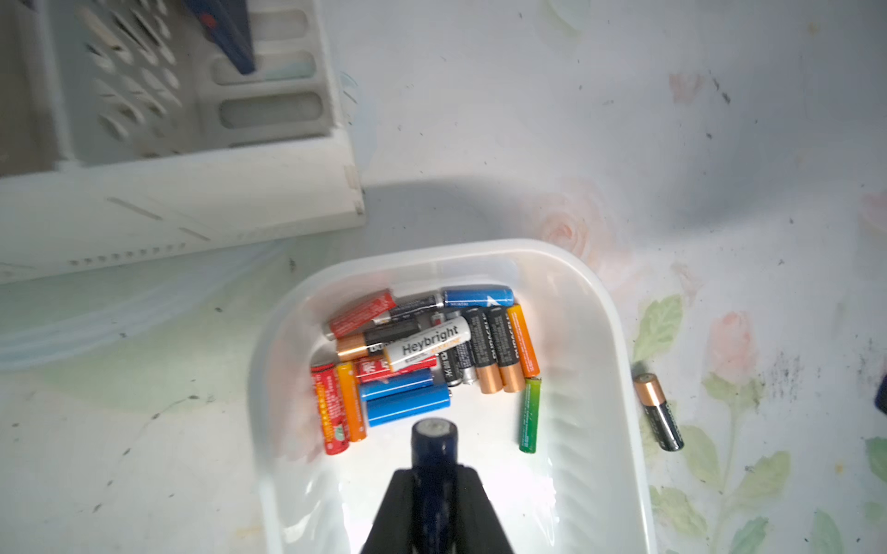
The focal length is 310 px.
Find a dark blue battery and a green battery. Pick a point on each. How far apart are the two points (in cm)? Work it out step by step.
Dark blue battery: at (478, 297), depth: about 18.5 cm
Green battery: at (534, 383), depth: about 19.1 cm
Gap in the image plane: about 6.1 cm
Depth gap = 19.1 - 18.5 = 0.6 cm
Total distance = sqrt(gap in the image plane^2 + depth gap^2) = sqrt(6.1^2 + 0.6^2) = 6.1 cm
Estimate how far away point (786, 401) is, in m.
0.230
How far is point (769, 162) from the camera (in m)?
0.232
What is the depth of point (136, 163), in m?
0.094
